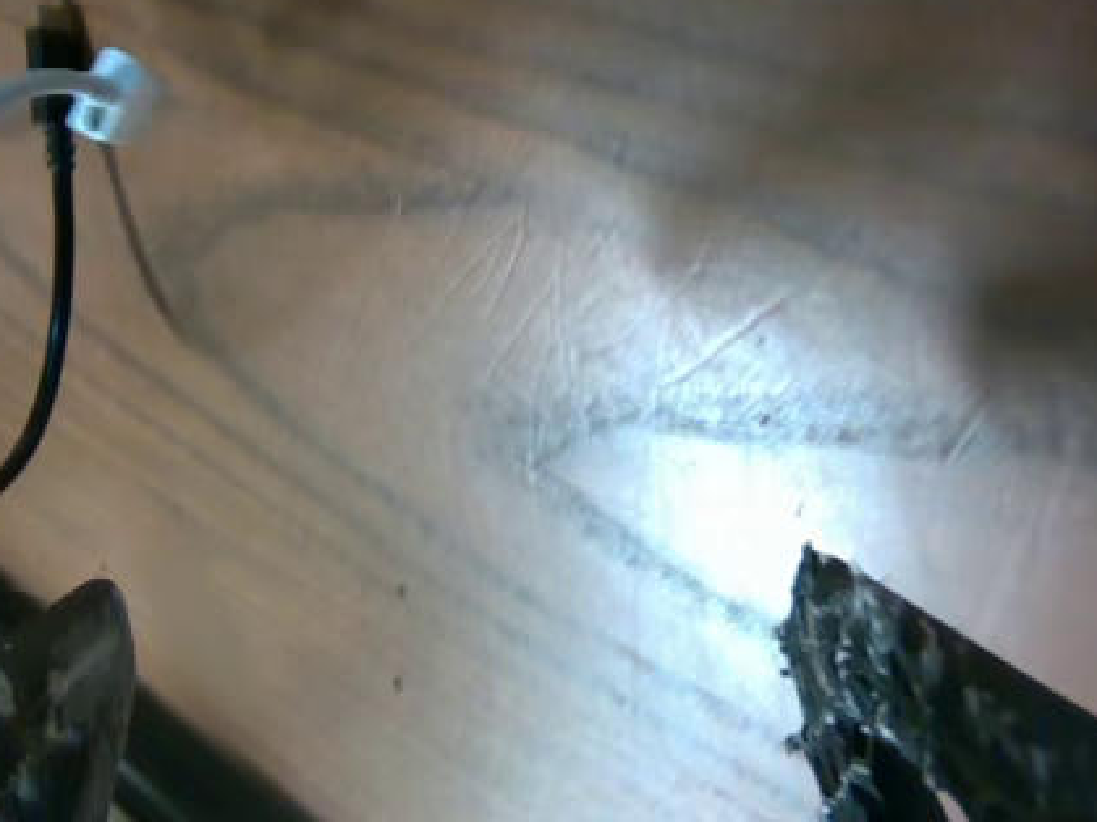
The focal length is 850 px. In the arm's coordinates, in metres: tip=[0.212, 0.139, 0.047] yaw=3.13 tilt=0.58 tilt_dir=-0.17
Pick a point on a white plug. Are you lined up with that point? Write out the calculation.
White plug: pixel (111, 124)
Going straight down, the gripper lands at: (640, 447)
Offset right in the picture ≈ -0.132 m
Offset up in the picture ≈ 0.047 m
Picture right, in the arm's axes = (cos(yaw), sin(yaw)) = (cos(3.13), sin(3.13)) = (-1.000, 0.012)
Picture up, in the arm's axes = (-sin(yaw), cos(yaw)) = (-0.012, -1.000)
Move = offset right × picture right + offset up × picture up = -0.132 × (-1.000, 0.012) + 0.047 × (-0.012, -1.000) = (0.131, -0.049) m
Target = tip + move = (0.212, 0.139) + (0.131, -0.049) = (0.343, 0.090) m
Length of the move = √(0.131² + (-0.049)²) = 0.140 m
Lined up (within 0.02 m)? 0.140 ≥ 0.02, so no
